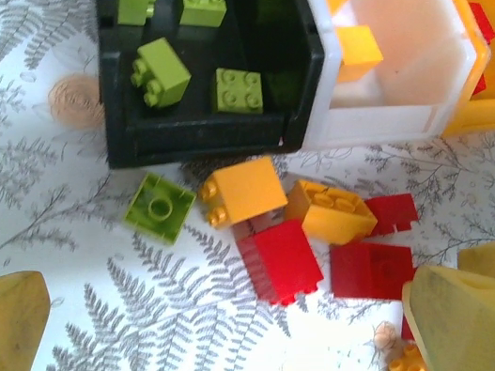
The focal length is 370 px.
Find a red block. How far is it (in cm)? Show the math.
Pixel: (280, 261)
Edges: (267, 229), (294, 297)
Size in the image = sqrt((294 - 267)**2 + (297 - 229)**2) = 73 px
True size ~ 3.9 cm
Distance from the camera = focal length * true size / size in the image = 370 * 3.9 / 73 = 19.8 cm
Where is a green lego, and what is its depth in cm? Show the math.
Pixel: (161, 205)
Edges: (135, 196), (184, 219)
Size in the image = sqrt((184 - 135)**2 + (219 - 196)**2) = 54 px
True size ~ 3.1 cm
Distance from the camera = focal length * true size / size in the image = 370 * 3.1 / 54 = 21.2 cm
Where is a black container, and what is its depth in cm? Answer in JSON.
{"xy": [268, 36], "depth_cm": 24.6}
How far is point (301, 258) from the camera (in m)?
0.210
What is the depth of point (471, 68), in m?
0.248
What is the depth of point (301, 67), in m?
0.212
